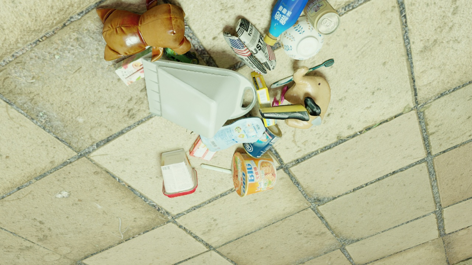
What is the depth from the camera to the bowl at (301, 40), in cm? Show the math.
Edges: (287, 54), (314, 28)
Physical size across the line of sight ≈ 9.6 cm
Apparent size = √((314 − 287)² + (54 − 28)²) = 37 px
Focal length ≈ 340 px
Depth = focal length × physical size ÷ apparent size = 340 × 9.6 ÷ 37 = 88.2 cm
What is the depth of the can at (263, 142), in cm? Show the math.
Edges: (247, 153), (280, 130)
Physical size across the line of sight ≈ 12.9 cm
Apparent size = √((280 − 247)² + (153 − 130)²) = 40 px
Depth = focal length × physical size ÷ apparent size = 340 × 12.9 ÷ 40 = 109.7 cm
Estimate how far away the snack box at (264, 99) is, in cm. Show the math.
Edges: (256, 72), (270, 125)
Physical size across the line of sight ≈ 15.6 cm
Apparent size = √((270 − 256)² + (125 − 72)²) = 55 px
Depth = focal length × physical size ÷ apparent size = 340 × 15.6 ÷ 55 = 96.4 cm
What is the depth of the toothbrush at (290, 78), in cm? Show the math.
Edges: (270, 87), (334, 60)
Physical size across the line of sight ≈ 19.7 cm
Apparent size = √((334 − 270)² + (87 − 60)²) = 69 px
Depth = focal length × physical size ÷ apparent size = 340 × 19.7 ÷ 69 = 97.1 cm
